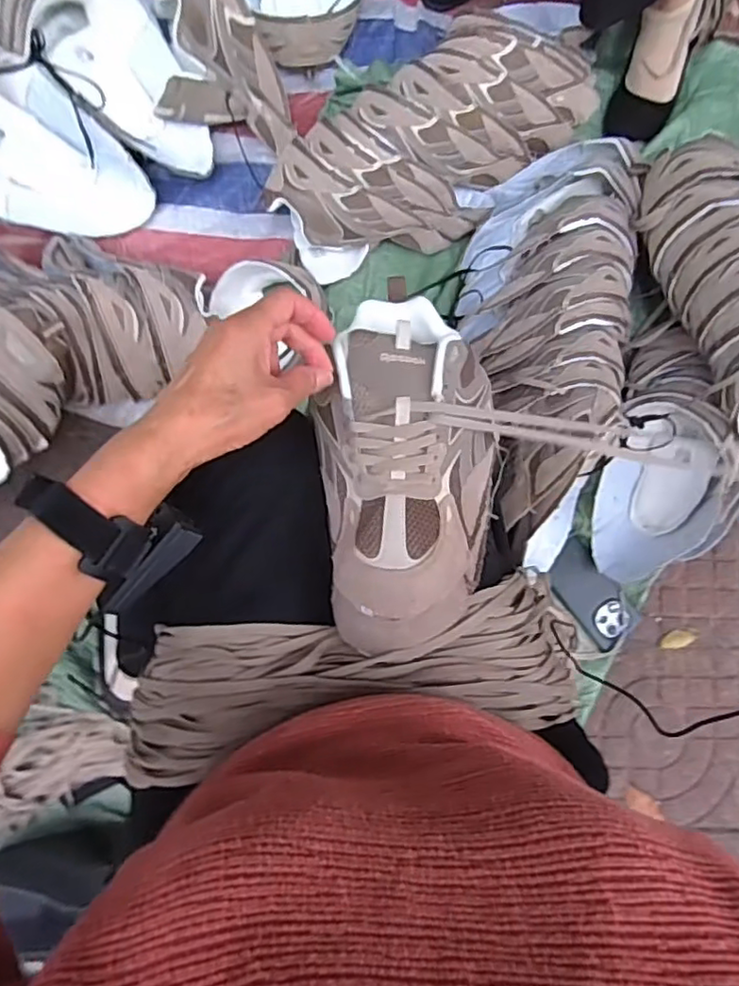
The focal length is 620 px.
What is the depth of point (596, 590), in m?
0.855
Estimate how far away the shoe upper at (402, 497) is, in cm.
46.5
